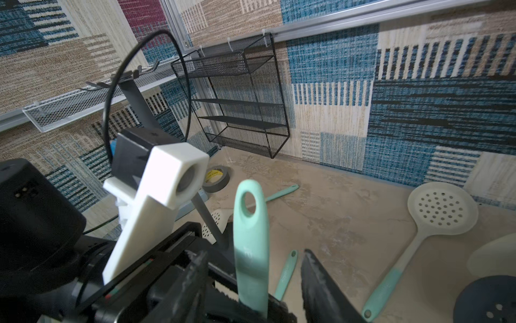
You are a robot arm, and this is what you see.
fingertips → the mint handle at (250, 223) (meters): 0.019
